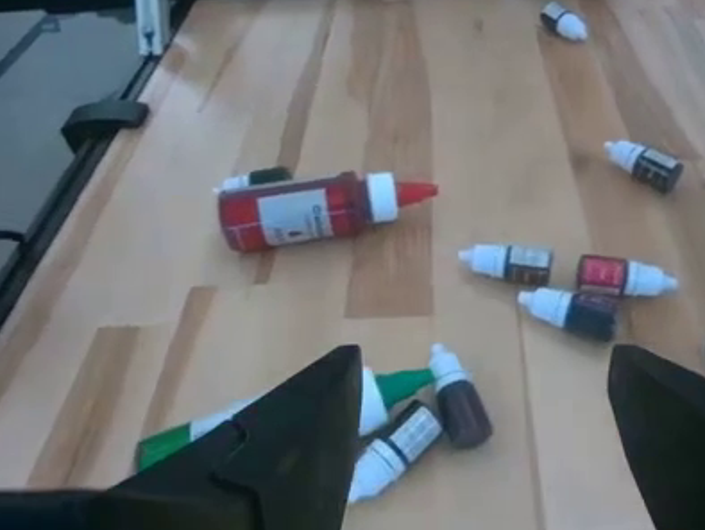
Question: If the aim is to nudge the red bottle located at x=288, y=212 so it ends up nearer the dark food coloring bottle located at x=578, y=310, should the gripper contact the red bottle located at x=288, y=212 on its left or right side from the camera's perspective?
Answer: Left

Question: Which way should the dark food coloring bottle located at x=578, y=310 be pushed to move it toward the middle of the photo, right or left?
Answer: Left

Question: Taking image rows numbered from the bottom, is the row of the dark food coloring bottle located at x=578, y=310 minus the row of the red bottle located at x=288, y=212 negative or positive?
Answer: Negative

